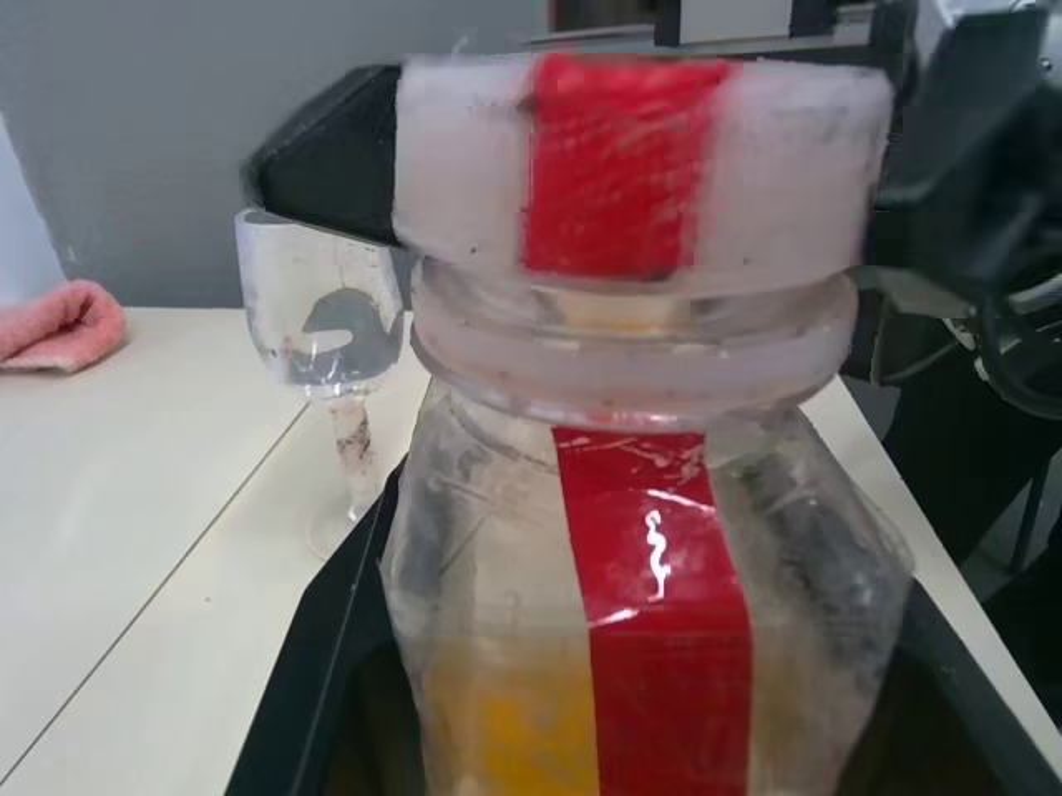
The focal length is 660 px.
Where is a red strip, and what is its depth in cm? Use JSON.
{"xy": [624, 125], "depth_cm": 5.7}
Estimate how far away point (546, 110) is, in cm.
5.8
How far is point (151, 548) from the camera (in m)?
0.345
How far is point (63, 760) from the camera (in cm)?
24.5
